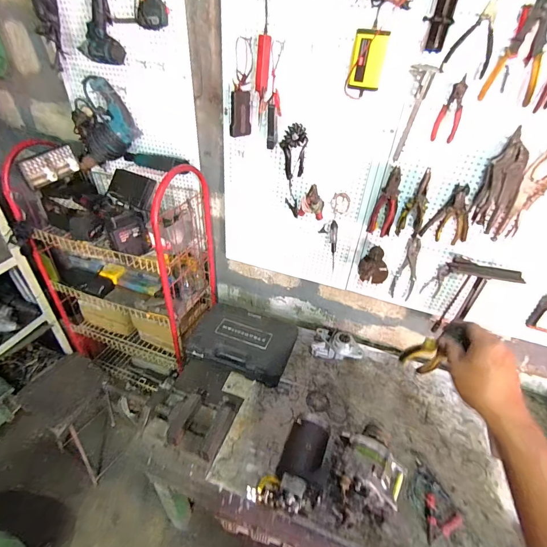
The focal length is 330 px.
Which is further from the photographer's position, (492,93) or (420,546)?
(420,546)

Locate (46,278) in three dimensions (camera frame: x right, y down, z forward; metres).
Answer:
(-1.002, 0.022, 1.439)

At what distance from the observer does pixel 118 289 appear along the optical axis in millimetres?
1424

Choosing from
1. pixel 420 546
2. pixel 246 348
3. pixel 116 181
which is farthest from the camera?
pixel 246 348

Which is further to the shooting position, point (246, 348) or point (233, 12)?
point (246, 348)

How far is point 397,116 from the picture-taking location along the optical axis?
88.9 centimetres

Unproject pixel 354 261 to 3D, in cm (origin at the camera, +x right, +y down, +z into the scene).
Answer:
(29.2, -4.4, 119.2)

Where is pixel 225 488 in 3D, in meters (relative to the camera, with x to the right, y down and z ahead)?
(-0.138, 0.611, 0.928)

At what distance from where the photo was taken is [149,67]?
1015mm

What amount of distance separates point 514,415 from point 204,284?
121.1 cm

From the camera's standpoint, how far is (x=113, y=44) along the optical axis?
38.69 inches

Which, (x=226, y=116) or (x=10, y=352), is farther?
(x=10, y=352)

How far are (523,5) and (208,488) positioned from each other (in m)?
1.39

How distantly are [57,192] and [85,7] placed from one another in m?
0.60

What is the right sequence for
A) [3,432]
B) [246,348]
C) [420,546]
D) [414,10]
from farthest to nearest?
1. [3,432]
2. [246,348]
3. [420,546]
4. [414,10]

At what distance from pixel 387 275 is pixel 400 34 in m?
0.68

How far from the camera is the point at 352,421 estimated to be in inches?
43.59

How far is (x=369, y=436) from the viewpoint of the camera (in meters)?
0.96

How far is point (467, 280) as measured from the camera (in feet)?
3.42

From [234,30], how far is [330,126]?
36.3 cm

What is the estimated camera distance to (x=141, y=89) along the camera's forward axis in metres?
1.08

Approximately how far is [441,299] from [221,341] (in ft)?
2.65

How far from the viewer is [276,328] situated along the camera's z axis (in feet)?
4.30
